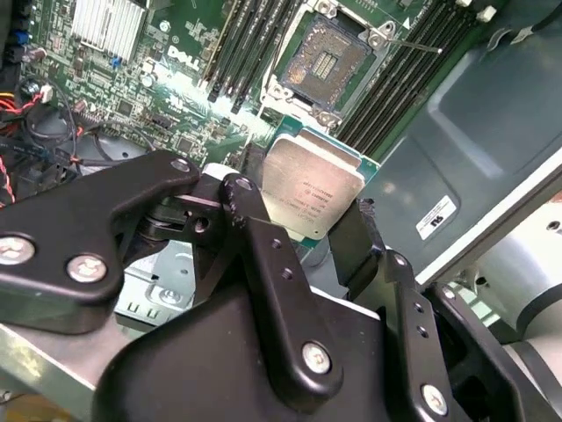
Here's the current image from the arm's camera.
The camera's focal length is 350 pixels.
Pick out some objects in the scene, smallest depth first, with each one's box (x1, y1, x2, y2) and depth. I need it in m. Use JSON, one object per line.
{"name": "black RAM slot", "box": [339, 0, 444, 142], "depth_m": 0.253}
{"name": "silver heatsink", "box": [72, 0, 146, 62], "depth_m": 0.255}
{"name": "black RAM slot", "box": [208, 0, 258, 102], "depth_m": 0.256}
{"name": "black RAM slot", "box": [232, 0, 299, 113], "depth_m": 0.257}
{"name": "black RAM slot", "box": [203, 0, 243, 82], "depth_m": 0.261}
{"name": "black RAM slot", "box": [352, 11, 455, 150], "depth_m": 0.282}
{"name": "green motherboard", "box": [23, 0, 481, 165], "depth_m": 0.282}

